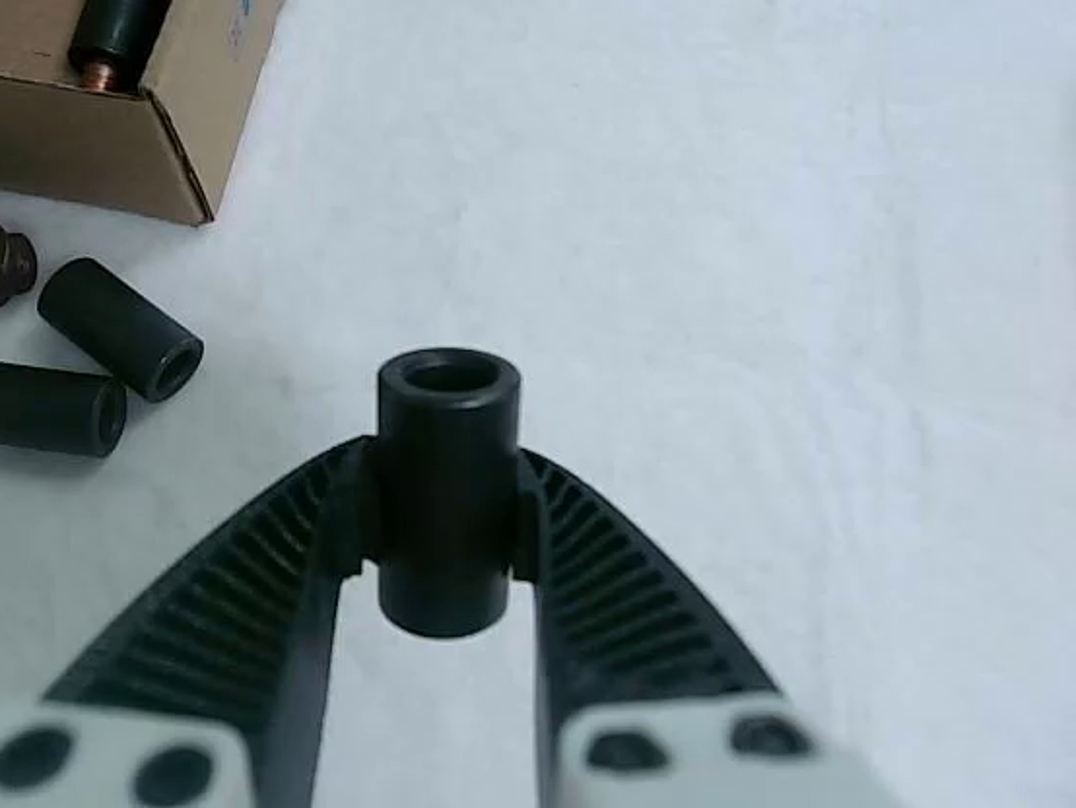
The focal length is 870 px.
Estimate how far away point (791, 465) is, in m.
0.204
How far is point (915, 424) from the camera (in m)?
0.209
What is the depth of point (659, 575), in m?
0.098
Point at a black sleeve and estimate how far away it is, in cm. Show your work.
Position in the image: (449, 480)
Opposite edges: (453, 348), (453, 638)
Apparent size = 638 - 348 = 290 px
Actual size ≈ 4.2 cm
Distance from the camera = focal length * actual size / apparent size = 870 * 4.2 / 290 = 12.6 cm
